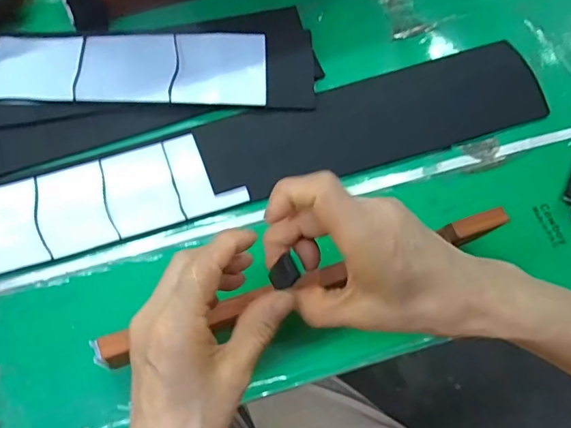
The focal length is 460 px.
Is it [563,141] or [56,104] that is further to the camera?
[563,141]

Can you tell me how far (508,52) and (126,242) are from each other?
450 mm

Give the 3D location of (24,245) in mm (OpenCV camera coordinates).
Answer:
(-243, 29, 389)

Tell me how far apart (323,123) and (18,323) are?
34.8cm

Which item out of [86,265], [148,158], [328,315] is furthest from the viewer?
[148,158]

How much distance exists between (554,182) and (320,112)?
9.15 inches

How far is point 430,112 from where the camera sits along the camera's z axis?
503 mm

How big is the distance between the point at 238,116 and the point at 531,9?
14.33 inches

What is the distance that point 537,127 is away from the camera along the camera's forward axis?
0.52 meters

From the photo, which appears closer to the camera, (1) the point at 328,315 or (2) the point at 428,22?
(1) the point at 328,315

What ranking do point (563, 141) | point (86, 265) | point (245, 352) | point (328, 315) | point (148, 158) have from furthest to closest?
point (563, 141), point (148, 158), point (86, 265), point (328, 315), point (245, 352)

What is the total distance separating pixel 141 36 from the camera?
492 millimetres

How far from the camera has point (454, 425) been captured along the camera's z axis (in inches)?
39.84

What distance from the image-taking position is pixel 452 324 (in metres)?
0.24

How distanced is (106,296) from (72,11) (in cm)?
30.2

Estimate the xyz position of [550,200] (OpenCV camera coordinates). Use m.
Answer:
(0.247, -0.011, 0.483)

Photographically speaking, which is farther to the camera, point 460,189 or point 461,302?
point 460,189

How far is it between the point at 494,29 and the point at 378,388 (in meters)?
0.70

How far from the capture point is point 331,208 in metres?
0.22

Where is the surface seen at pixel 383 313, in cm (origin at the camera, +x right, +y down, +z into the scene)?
(4.8, 5.1, 23.8)

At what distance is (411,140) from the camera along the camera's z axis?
0.49 metres

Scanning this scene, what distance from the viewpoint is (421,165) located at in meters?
0.48

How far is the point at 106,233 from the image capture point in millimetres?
408
